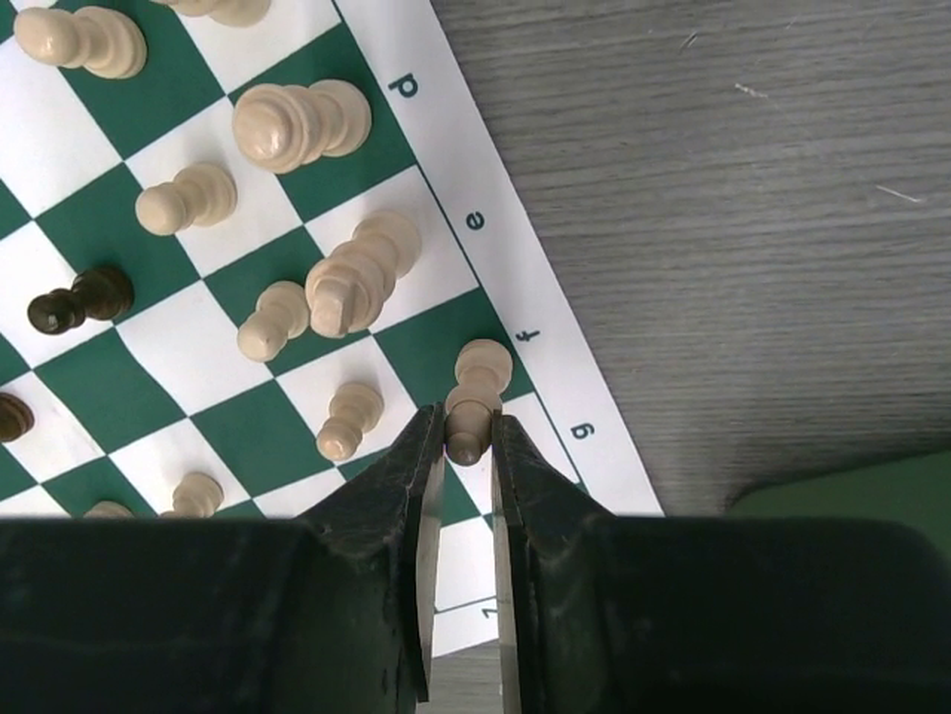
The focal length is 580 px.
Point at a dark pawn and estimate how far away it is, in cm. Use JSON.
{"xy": [100, 293], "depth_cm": 16.5}
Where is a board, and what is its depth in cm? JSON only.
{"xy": [146, 397], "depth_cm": 19.2}
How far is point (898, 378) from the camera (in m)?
0.167
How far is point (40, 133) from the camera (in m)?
0.158
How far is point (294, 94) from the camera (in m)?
0.111
